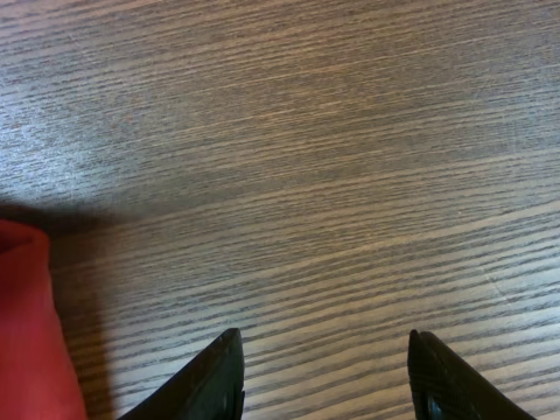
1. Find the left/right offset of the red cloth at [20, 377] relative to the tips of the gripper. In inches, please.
4.6 inches to the left, roughly.
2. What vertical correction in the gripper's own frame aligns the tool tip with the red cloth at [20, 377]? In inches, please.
The gripper should go 1.7 inches down.
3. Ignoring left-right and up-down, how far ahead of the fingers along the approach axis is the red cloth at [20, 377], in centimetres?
About 2.9 centimetres.
